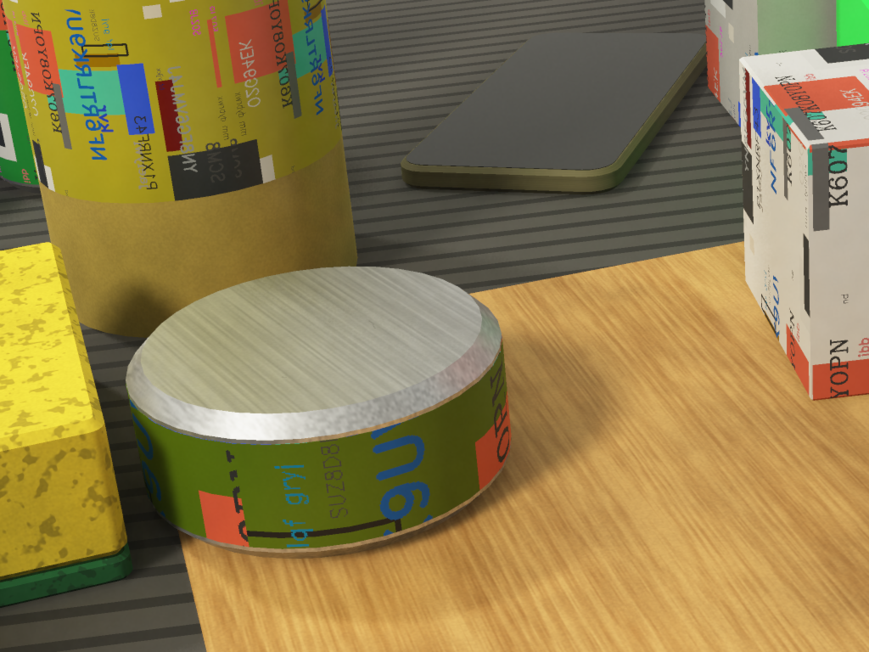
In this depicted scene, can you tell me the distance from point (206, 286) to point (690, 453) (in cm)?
15.1

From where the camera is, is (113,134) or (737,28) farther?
(737,28)

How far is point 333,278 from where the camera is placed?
43.5 centimetres

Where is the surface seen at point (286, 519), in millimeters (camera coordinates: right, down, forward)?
(-31, 40, 378)

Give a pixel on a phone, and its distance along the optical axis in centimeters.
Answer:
(561, 115), 61.8 centimeters

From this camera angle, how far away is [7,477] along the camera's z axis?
1.213ft

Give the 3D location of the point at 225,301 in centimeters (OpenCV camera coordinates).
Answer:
(-5.0, -0.6, 42.9)

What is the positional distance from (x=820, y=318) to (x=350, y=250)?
0.158m

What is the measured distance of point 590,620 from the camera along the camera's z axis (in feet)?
1.166

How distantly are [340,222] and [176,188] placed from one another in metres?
0.056

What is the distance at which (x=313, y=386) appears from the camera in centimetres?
38.2

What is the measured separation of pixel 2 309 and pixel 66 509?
2.89 inches

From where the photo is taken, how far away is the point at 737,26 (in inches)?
23.51

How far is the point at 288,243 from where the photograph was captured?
1.638ft

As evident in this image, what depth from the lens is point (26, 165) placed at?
24.17 inches

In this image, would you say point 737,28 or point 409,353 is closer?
point 409,353

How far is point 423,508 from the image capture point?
38.5 cm

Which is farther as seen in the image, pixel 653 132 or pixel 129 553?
pixel 653 132
